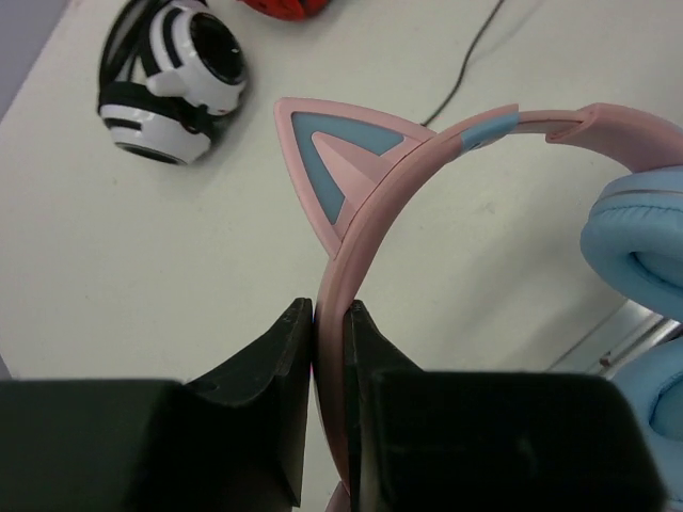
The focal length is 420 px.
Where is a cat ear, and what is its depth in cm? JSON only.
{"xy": [339, 146], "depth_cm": 12.8}
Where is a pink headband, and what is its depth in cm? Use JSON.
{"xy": [354, 184], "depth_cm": 12.8}
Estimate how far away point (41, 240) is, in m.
0.533
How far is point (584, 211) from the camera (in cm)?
30.2
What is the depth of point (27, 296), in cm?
54.0
